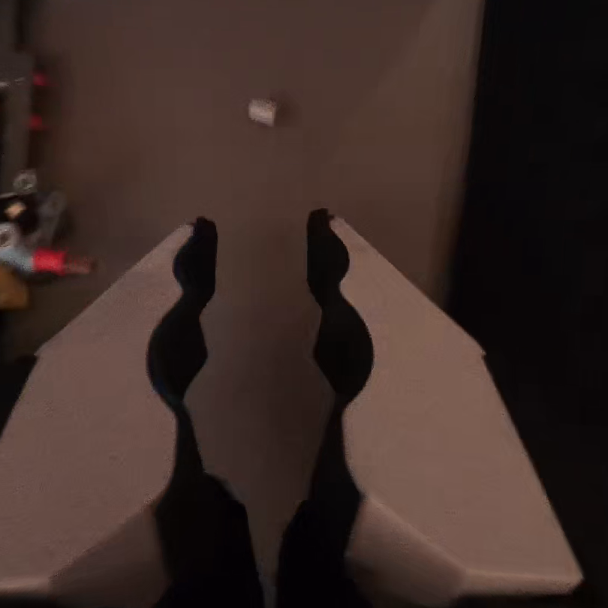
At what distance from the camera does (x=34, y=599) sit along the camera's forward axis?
0.200ft

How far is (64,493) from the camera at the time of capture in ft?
0.235

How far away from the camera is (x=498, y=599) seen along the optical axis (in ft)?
0.212

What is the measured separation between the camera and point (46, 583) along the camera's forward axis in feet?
0.203

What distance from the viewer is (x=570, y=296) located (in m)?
0.145
